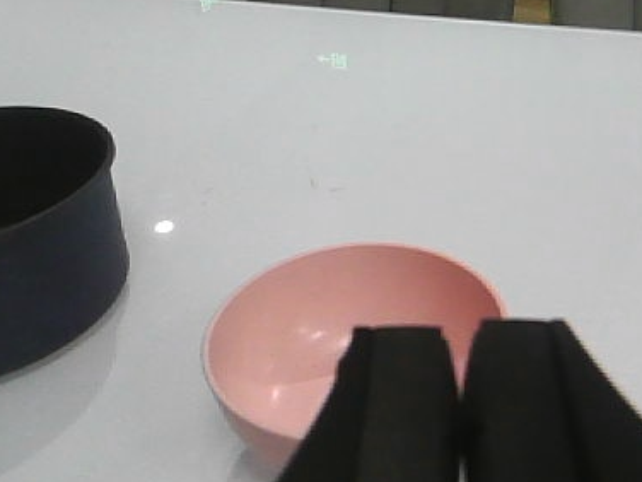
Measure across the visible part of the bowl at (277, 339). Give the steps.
True span: about 13.1 cm
Opposite edges: (212, 389), (477, 275)
Apparent span = sqrt((477 - 212)^2 + (389 - 275)^2) = 288 px
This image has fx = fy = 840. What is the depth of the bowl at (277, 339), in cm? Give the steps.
Depth = focal length * true span / apparent span = 840 * 13.1 / 288 = 38.2 cm
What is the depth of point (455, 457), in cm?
9.6
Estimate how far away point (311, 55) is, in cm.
83.5
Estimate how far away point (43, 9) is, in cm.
97.6
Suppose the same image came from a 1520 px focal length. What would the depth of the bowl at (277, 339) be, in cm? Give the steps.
Depth = focal length * true span / apparent span = 1520 * 13.1 / 288 = 69.1 cm
